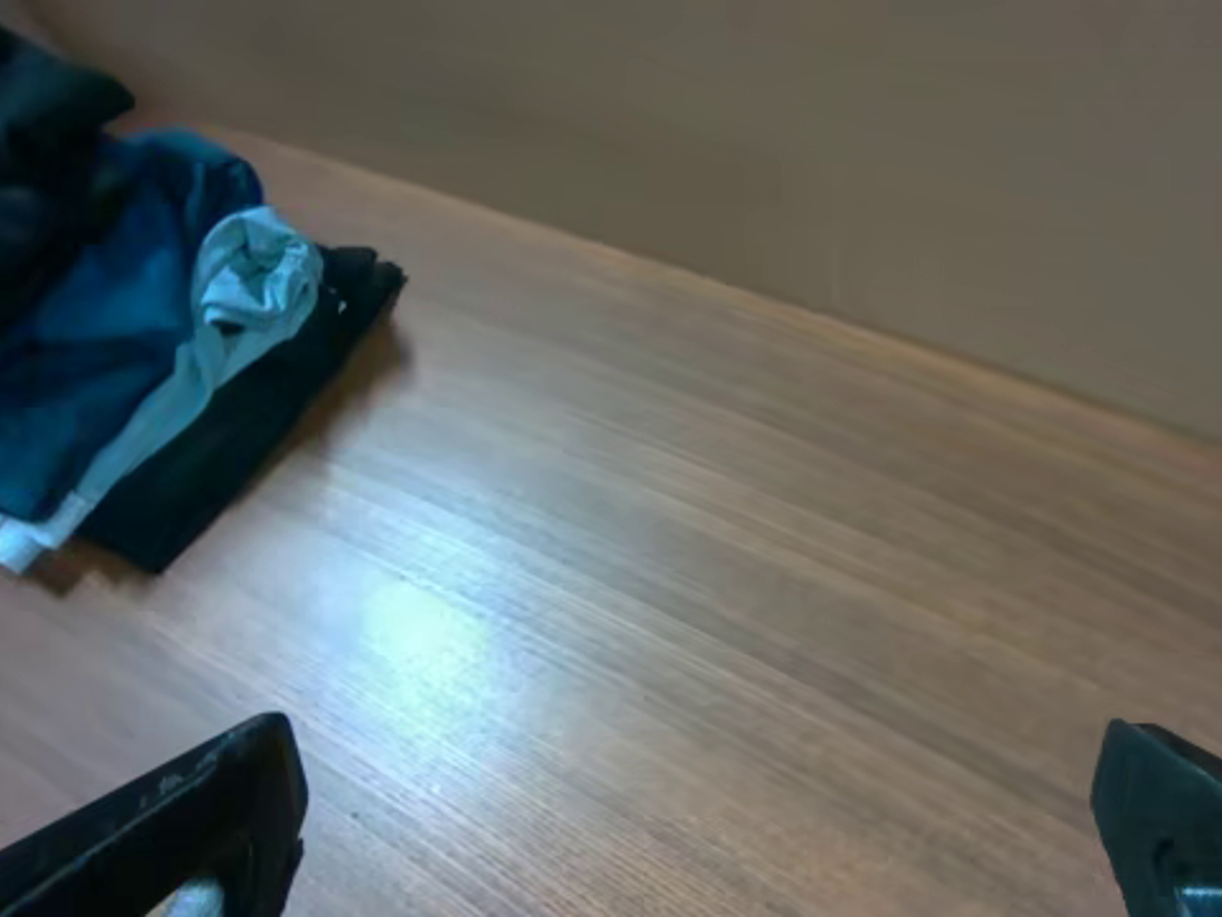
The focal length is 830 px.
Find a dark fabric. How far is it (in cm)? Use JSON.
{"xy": [174, 495], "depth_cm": 50.6}
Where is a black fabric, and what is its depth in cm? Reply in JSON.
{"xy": [16, 194], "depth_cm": 43.7}
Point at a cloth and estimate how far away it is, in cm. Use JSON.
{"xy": [271, 258], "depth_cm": 52.0}
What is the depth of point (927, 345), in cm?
52.9
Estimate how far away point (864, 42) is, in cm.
37.1
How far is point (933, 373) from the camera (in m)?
0.520
